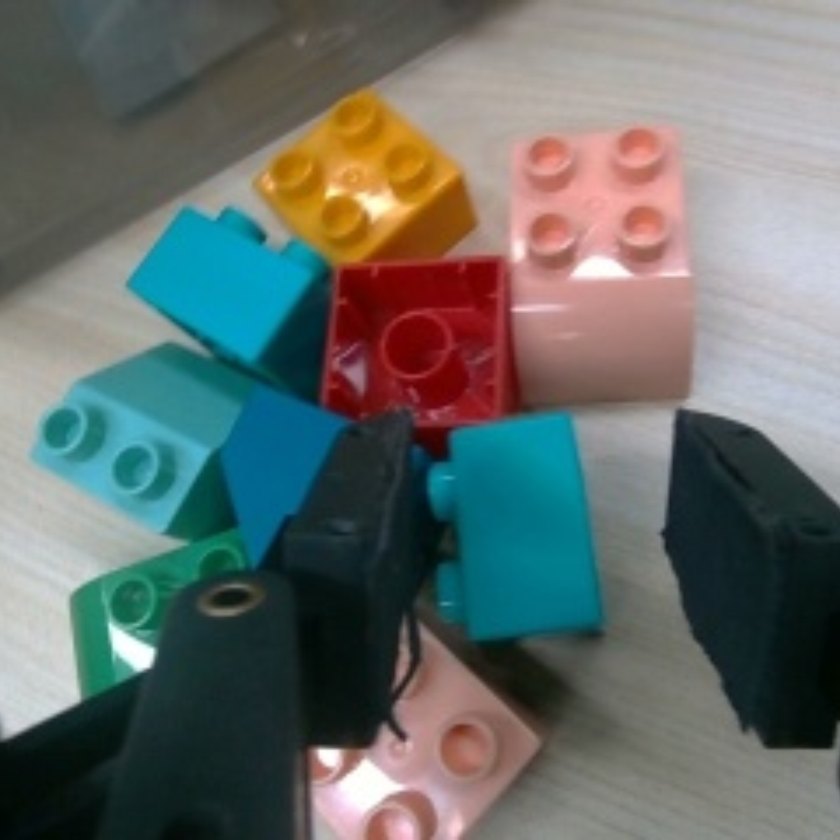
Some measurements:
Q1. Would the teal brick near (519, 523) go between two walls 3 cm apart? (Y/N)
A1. Y

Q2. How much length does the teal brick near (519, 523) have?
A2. End to end, the teal brick near (519, 523) spans about 3.1 cm.

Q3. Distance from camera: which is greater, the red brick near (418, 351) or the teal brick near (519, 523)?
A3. Comparing the red brick near (418, 351) with the teal brick near (519, 523), the object at greater depth is the red brick.

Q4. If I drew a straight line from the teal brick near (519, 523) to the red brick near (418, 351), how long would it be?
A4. Measured in 3D, the distance from the teal brick near (519, 523) to the red brick near (418, 351) is 4.2 cm.

